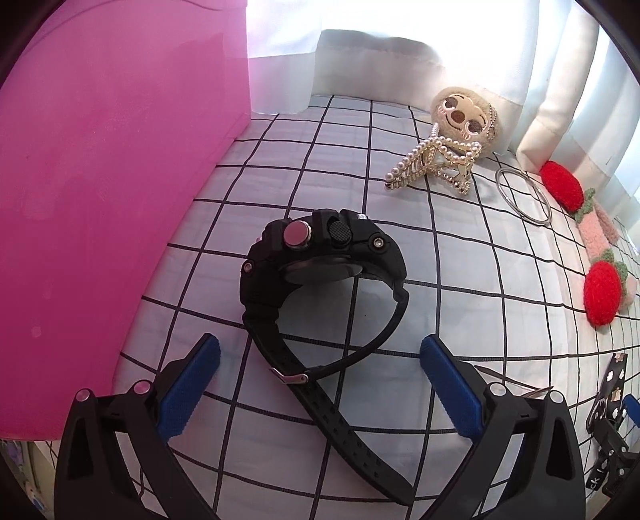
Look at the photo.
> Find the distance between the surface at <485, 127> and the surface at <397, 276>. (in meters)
0.189
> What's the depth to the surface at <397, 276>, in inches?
3.4
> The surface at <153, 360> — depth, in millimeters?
107
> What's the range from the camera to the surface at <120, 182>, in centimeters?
8.0
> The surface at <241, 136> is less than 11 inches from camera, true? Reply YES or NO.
YES
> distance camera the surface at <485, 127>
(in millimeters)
156
